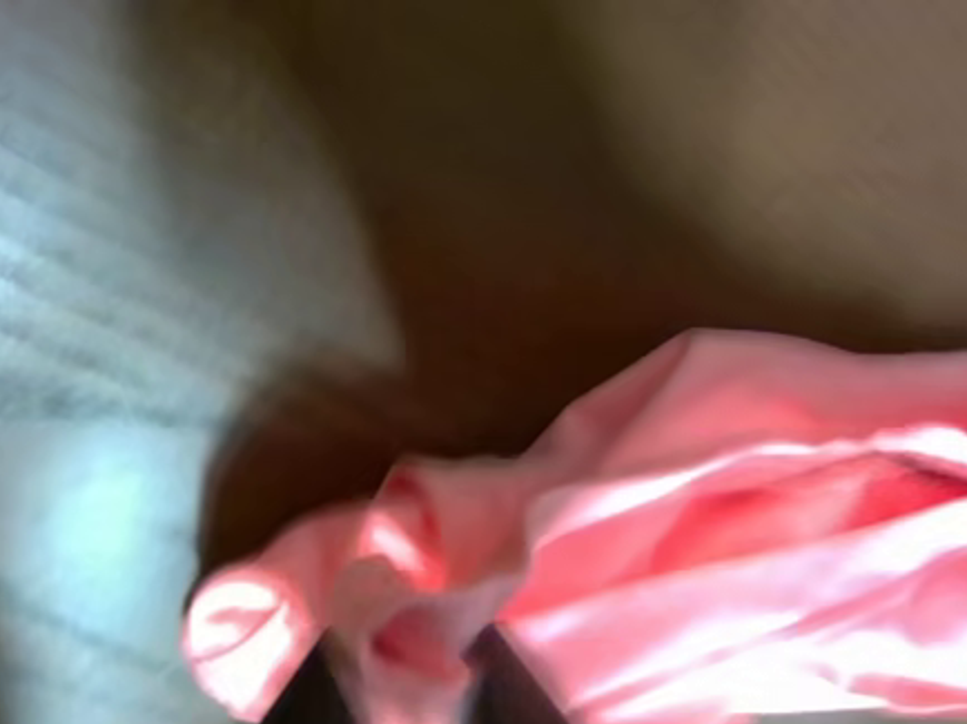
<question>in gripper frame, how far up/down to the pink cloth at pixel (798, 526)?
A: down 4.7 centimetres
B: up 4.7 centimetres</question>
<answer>A</answer>
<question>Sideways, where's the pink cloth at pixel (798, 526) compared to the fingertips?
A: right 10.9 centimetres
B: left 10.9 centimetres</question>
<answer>A</answer>
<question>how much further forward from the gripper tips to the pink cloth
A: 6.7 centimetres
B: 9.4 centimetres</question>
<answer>B</answer>
